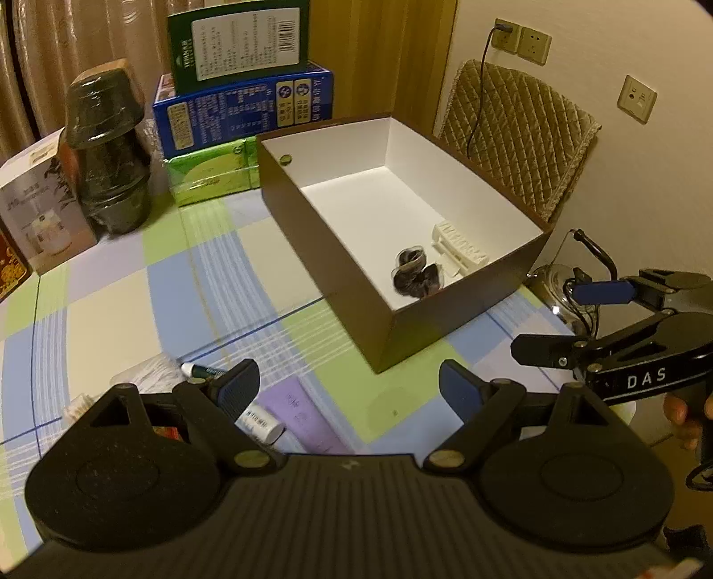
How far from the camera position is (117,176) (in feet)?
1.224

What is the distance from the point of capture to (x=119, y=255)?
0.420 metres

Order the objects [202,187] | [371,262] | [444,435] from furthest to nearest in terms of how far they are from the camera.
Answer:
[202,187] > [371,262] > [444,435]

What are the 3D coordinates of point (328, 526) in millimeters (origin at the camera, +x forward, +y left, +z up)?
(43, 4, -39)

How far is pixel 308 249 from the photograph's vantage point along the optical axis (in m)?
0.385

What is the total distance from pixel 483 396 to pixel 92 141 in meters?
0.487

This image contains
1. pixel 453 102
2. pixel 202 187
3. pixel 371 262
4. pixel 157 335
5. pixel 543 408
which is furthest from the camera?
pixel 453 102

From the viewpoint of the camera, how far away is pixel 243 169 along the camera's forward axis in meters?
0.493

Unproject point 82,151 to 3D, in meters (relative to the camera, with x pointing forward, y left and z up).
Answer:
(0.328, 0.380, 0.189)

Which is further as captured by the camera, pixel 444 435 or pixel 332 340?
pixel 332 340

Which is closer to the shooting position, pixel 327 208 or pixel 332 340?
pixel 332 340

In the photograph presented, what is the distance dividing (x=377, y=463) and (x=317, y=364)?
0.293 meters

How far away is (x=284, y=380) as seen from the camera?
0.331 meters

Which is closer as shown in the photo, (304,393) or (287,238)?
(304,393)

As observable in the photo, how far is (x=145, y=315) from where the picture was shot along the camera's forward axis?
36.2 cm

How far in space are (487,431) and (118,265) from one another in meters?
0.510

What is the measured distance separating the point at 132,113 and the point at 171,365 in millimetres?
336

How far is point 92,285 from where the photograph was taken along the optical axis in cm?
38.0

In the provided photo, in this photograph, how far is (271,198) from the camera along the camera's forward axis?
46.0 cm

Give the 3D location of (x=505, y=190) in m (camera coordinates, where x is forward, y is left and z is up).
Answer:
(0.386, -0.201, 0.121)

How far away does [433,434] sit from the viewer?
298mm

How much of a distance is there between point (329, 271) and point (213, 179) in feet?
0.928

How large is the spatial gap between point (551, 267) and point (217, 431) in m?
0.814
